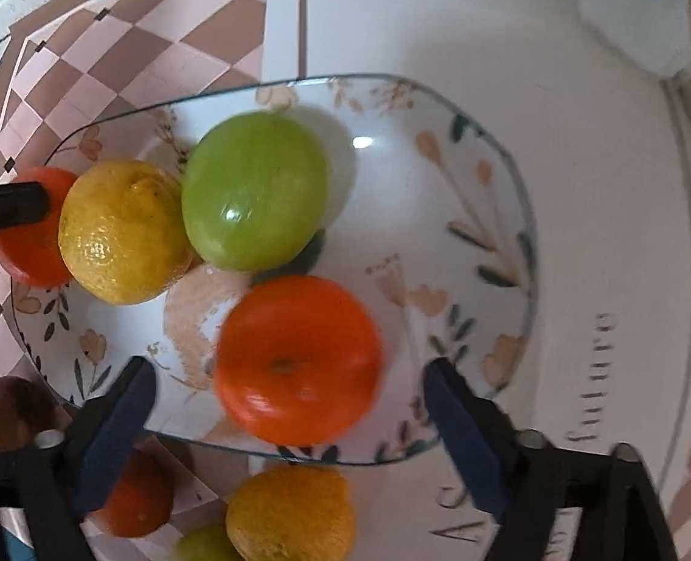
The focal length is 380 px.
Measured from the camera, the spot at pixel 92,459 is 6.1 cm away.
The photo places the spot at pixel 512,217 at a depth of 13.2 cm.
Seen from the camera, of the spot at pixel 0,86 and the spot at pixel 302,410 the further one is the spot at pixel 0,86.
